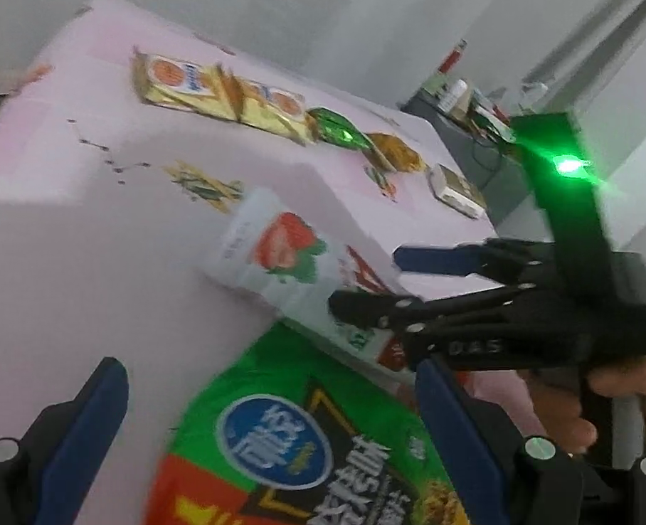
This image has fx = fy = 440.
The point at <34, 108> — depth (millimeters)? Answer: 277
Guess how far the point at <235, 57> is from the lens. Give it in millimeters. Answer: 514
Could you work out the distance between the point at <381, 407> and the point at <288, 374> (millimeters)? Answer: 63
distance the point at <272, 48> and the point at <34, 108>
Give it in millimeters. Answer: 842
